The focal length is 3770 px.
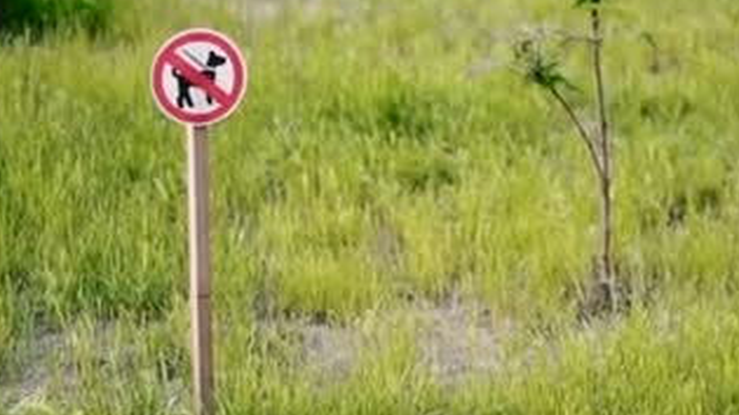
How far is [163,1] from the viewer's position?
15.5m

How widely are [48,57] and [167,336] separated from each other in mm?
4233

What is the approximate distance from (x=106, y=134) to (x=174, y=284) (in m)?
2.04

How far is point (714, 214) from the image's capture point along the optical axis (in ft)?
37.4

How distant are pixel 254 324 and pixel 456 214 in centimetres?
154

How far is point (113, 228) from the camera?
10807 mm

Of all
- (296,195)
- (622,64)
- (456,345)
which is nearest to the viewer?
(456,345)

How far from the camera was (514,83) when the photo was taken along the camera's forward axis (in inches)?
531

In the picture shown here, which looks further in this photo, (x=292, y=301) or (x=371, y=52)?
(x=371, y=52)

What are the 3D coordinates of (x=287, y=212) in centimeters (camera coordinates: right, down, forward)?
(-24, 1, 1122)

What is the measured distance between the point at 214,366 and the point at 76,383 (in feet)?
1.16

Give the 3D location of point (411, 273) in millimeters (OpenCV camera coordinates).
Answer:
(118, 184, 10547)

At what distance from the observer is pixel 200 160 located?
7993 mm

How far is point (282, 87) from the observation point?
13206 millimetres

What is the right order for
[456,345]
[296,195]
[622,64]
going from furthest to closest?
[622,64] > [296,195] > [456,345]

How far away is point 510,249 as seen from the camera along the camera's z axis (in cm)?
1066

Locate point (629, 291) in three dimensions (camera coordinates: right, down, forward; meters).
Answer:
(0.71, 0.23, 10.27)

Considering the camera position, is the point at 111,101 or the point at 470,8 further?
the point at 470,8

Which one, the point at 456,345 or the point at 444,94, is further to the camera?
the point at 444,94

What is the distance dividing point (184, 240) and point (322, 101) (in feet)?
7.24

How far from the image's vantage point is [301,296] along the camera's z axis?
10239 millimetres

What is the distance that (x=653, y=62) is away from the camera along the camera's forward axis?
14227 mm

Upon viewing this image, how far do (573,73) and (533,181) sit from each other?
89.5 inches
